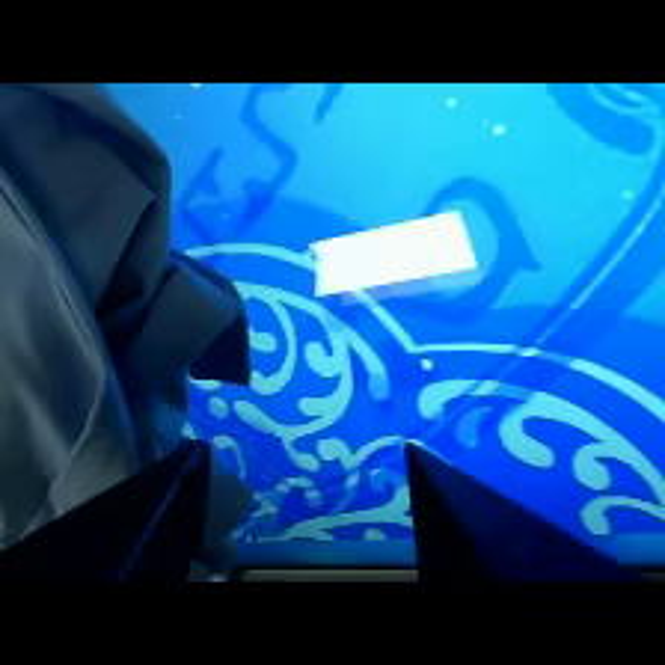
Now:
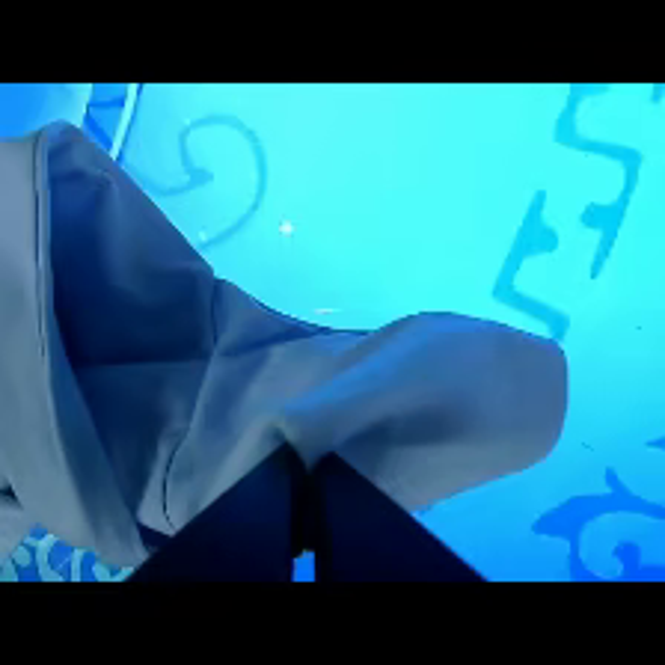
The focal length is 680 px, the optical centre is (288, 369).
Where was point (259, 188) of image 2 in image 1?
out of view
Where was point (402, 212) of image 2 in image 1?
out of view
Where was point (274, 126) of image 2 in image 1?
out of view
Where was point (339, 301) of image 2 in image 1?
out of view
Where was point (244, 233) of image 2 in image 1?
out of view
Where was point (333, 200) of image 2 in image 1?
out of view
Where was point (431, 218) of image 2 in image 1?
out of view
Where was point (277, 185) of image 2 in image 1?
out of view
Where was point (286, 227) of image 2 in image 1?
out of view
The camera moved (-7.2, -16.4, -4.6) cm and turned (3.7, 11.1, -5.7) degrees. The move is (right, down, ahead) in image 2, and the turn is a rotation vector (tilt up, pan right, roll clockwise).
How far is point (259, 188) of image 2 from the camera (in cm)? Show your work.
Same point in image 1: out of view, so can't triangulate
Depth ≈ 30.6 cm
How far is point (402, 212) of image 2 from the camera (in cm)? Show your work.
Same point in image 1: out of view, so can't triangulate
Depth ≈ 29.1 cm
